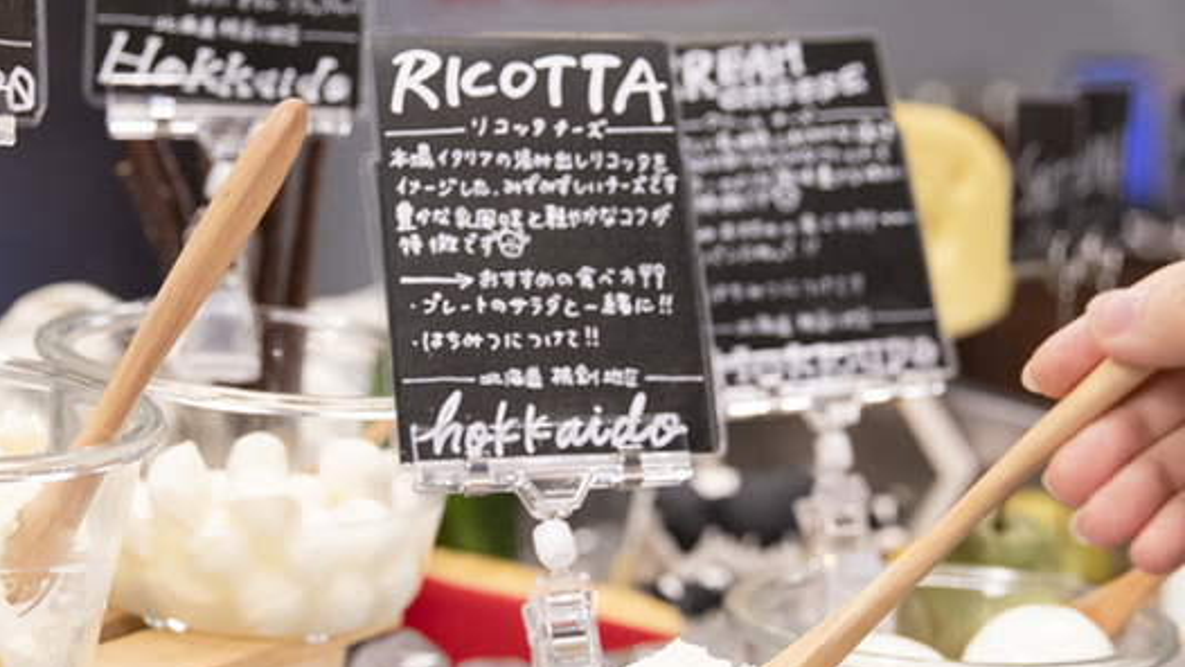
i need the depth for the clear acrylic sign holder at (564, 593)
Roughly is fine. 669 millimeters
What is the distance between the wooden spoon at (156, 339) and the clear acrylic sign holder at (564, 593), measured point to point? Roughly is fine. 135 millimeters
